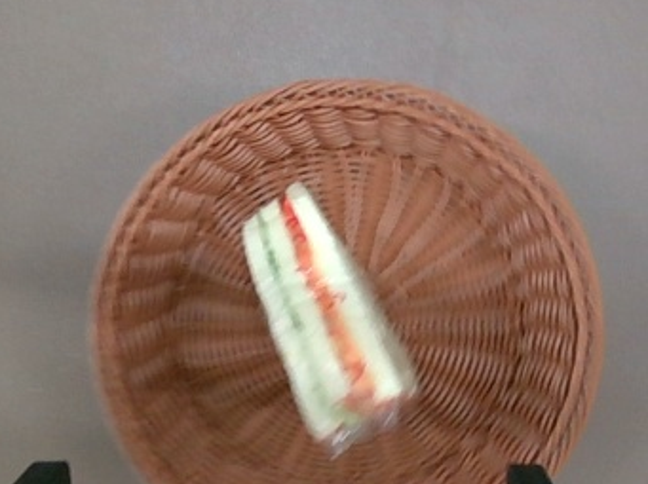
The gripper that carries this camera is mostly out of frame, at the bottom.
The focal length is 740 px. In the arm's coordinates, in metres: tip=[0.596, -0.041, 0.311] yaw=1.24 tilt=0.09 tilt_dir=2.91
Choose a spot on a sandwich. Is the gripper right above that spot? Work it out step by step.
Sandwich: pixel (325, 314)
Spot straight below the gripper: (327, 311)
Gap right in the image ≈ 0.000 m
Gap up in the image ≈ -0.002 m
Image right, in the arm's axes = (cos(yaw), sin(yaw)) = (cos(1.24), sin(1.24)) = (0.325, 0.946)
Image up, in the arm's axes = (-sin(yaw), cos(yaw)) = (-0.946, 0.325)
Move = gap right · image right + gap up · image up = 0.000 · (0.325, 0.946) + (-0.002) · (-0.946, 0.325) = (0.002, -0.001) m
New position = tip + move = (0.596, -0.041) + (0.002, -0.001) = (0.598, -0.042) m
Length of the move = √(0.002² + (-0.001)²) = 0.002 m
Lined up (within 0.02 m)? 0.002 < 0.02, so yes
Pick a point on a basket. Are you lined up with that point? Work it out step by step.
Basket: pixel (192, 399)
Spot straight below the gripper: (327, 311)
Gap right in the image ≈ -0.089 m
Gap up in the image ≈ -0.072 m
Image right, in the arm's axes = (cos(yaw), sin(yaw)) = (cos(1.24), sin(1.24)) = (0.325, 0.946)
Image up, in the arm's axes = (-sin(yaw), cos(yaw)) = (-0.946, 0.325)
Move = gap right · image right + gap up · image up = -0.089 · (0.325, 0.946) + (-0.072) · (-0.946, 0.325) = (0.039, -0.108) m
New position = tip + move = (0.596, -0.041) + (0.039, -0.108) = (0.635, -0.149) m
Length of the move = √(0.039² + (-0.108)²) = 0.115 m
Lined up (within 0.02 m)? 0.115 ≥ 0.02, so no
